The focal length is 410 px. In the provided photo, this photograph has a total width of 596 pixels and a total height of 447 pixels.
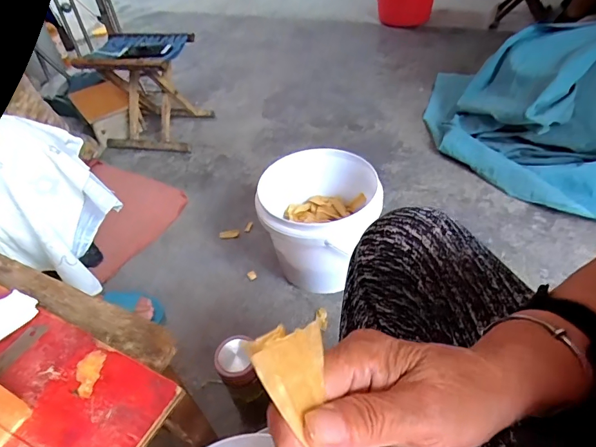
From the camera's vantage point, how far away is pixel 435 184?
116.0cm

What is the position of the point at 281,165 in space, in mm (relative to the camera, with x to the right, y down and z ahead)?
(-39, -134, 957)

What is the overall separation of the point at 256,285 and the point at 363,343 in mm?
740

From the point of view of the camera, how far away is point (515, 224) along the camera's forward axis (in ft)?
3.341

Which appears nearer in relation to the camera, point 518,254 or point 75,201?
point 75,201

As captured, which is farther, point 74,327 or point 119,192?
point 119,192

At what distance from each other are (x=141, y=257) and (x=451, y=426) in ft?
3.123

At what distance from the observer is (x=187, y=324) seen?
890 millimetres

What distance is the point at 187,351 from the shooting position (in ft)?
2.778

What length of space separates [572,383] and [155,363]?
0.967 feet

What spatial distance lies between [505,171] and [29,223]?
1084 millimetres

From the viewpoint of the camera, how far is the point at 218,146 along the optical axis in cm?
134.0

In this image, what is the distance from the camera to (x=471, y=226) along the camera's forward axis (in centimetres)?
102.7

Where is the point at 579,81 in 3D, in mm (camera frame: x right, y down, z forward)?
(726, -366, 1059)

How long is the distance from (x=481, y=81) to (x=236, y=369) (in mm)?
1160

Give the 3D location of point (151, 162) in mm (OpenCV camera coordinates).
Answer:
(-468, -194, 1308)

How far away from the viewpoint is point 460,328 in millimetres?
368

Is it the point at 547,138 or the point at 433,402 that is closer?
the point at 433,402

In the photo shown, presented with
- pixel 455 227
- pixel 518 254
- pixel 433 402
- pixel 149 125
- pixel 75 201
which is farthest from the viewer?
pixel 149 125

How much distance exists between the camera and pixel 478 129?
1186mm

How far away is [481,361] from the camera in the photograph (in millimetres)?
205

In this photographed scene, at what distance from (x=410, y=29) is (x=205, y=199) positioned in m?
1.382

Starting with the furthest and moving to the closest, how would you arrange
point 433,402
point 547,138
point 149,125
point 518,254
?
point 149,125, point 547,138, point 518,254, point 433,402
